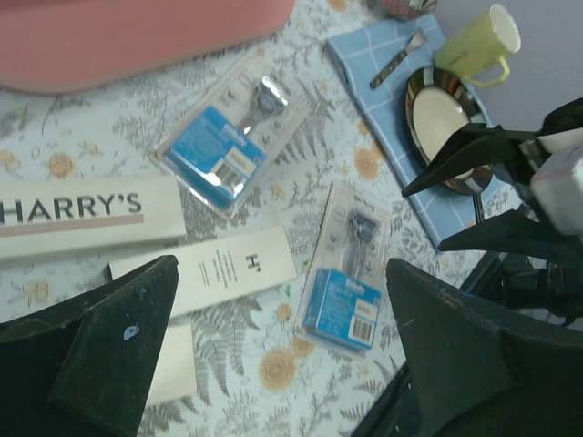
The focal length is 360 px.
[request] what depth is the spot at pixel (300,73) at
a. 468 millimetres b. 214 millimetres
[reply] a
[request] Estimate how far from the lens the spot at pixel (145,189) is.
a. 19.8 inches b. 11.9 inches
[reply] b
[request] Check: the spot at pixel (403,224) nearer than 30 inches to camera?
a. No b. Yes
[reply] b
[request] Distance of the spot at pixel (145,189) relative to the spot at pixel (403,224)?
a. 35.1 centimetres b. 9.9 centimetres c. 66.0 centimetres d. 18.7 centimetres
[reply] a
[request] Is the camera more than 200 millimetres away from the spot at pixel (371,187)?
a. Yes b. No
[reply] a
